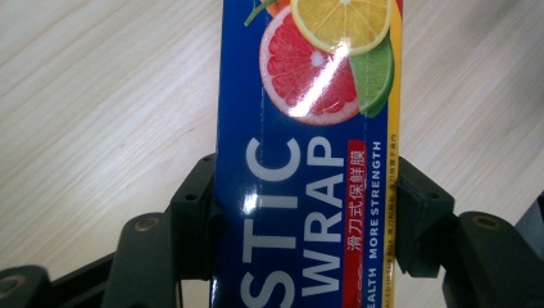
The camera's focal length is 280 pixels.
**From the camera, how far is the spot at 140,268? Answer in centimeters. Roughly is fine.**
Approx. 5 centimeters

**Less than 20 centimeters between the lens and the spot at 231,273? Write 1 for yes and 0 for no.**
1

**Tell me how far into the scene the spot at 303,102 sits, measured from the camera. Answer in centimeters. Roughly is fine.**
Approx. 8 centimeters

